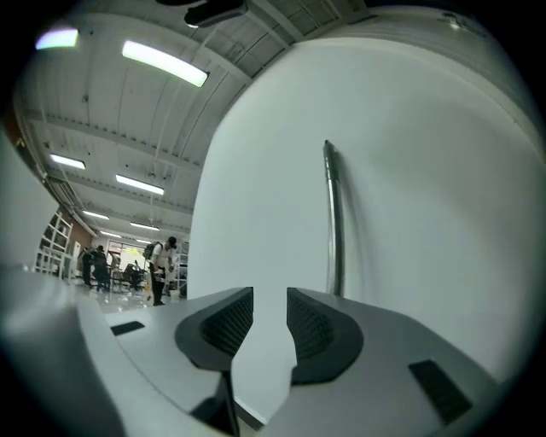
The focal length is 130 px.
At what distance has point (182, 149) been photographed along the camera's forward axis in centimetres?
226.5

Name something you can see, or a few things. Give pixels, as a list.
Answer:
- handle (330, 214)

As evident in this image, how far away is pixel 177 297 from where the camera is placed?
10.649 feet

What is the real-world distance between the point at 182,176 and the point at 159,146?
0.99 meters

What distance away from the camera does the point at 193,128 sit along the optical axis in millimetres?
1927

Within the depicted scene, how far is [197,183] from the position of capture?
3242 millimetres

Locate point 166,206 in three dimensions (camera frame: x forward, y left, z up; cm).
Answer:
(366.8, 348.8, 51.5)

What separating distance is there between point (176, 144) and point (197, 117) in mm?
796

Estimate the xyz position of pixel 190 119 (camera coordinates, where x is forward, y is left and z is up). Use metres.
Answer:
(1.767, 1.445, 1.848)

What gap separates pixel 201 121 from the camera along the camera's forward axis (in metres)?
1.86

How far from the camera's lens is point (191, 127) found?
6.240ft

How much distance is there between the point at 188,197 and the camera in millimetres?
3719

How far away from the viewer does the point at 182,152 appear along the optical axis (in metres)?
2.32
